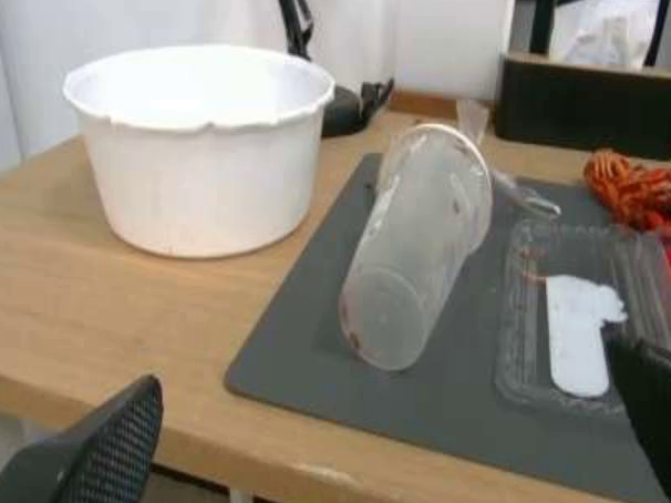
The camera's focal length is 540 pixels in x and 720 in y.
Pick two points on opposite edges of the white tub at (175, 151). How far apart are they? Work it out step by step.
Real size ≈ 17.9 cm
Edge pixels: (89, 151), (317, 151)
Size in pixels = 317 − 89 = 228 px
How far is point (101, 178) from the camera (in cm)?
43.0
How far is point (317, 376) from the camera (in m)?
0.334
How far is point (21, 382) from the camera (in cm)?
32.1
